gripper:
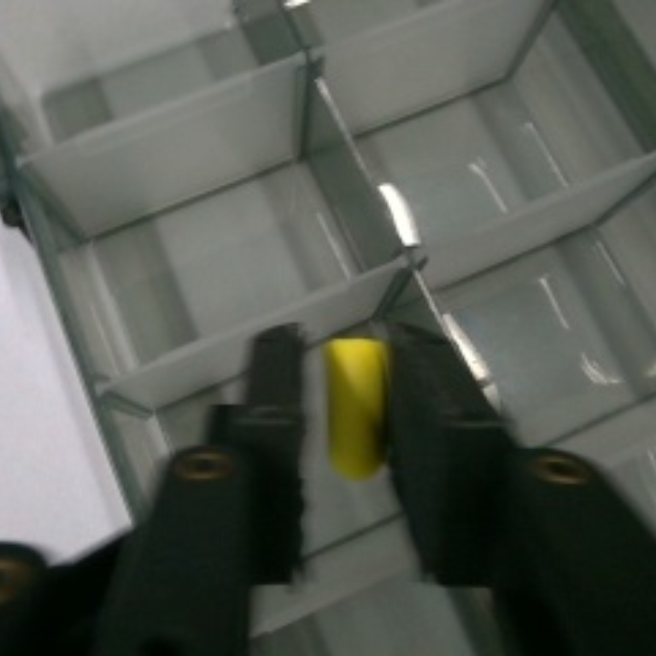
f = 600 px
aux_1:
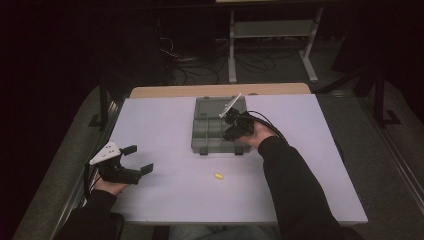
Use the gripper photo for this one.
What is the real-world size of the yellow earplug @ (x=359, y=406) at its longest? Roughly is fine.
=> 22 millimetres
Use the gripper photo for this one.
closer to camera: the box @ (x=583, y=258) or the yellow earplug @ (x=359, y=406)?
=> the yellow earplug
